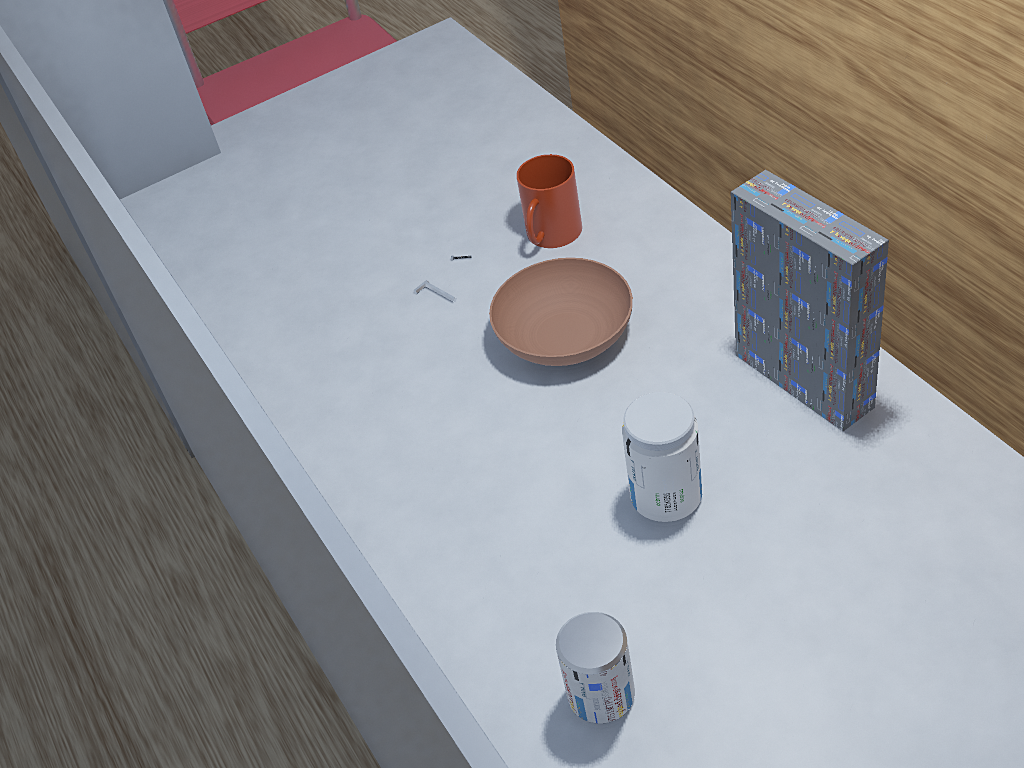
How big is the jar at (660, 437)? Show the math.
Actual span ≈ 16.1 cm
Edge pixels: (656, 392), (668, 521)
Span in the image = √((668 - 656)² + (521 - 392)²) = 130 px
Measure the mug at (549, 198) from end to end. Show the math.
Actual span ≈ 14.0 cm
Edge pixels: (542, 155), (557, 247)
Span in the image = √((557 - 542)² + (247 - 155)²) = 93 px
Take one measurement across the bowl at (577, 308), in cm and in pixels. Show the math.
Actual span ≈ 19.8 cm
Edge pixels: (491, 323), (632, 300)
Span in the image = √((632 - 491)² + (323 - 300)²) = 143 px
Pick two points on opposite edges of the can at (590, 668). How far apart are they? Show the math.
Actual span ≈ 7.1 cm
Edge pixels: (562, 673), (630, 662)
Span in the image = √((630 - 562)² + (673 - 662)²) = 69 px
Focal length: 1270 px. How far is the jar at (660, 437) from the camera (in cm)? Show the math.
Depth = focal length × actual span / span in the image = 1270 × 16.1 / 130 = 157.3 cm
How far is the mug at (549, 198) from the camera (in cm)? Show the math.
Depth = focal length × actual span / span in the image = 1270 × 14.0 / 93 = 191.2 cm
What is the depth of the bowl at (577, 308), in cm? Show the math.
Depth = focal length × actual span / span in the image = 1270 × 19.8 / 143 = 175.8 cm
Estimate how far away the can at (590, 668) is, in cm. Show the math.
Depth = focal length × actual span / span in the image = 1270 × 7.1 / 69 = 130.7 cm
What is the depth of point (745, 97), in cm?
212.6
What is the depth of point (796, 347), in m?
1.568
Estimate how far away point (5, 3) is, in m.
1.886
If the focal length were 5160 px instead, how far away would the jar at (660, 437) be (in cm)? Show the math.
Depth = focal length × actual span / span in the image = 5160 × 16.1 / 130 = 639.0 cm
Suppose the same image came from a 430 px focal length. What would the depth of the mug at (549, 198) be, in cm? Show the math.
Depth = focal length × actual span / span in the image = 430 × 14.0 / 93 = 64.7 cm
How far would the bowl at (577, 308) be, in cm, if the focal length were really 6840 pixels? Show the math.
Depth = focal length × actual span / span in the image = 6840 × 19.8 / 143 = 947.1 cm
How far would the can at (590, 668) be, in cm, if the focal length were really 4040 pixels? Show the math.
Depth = focal length × actual span / span in the image = 4040 × 7.1 / 69 = 415.7 cm
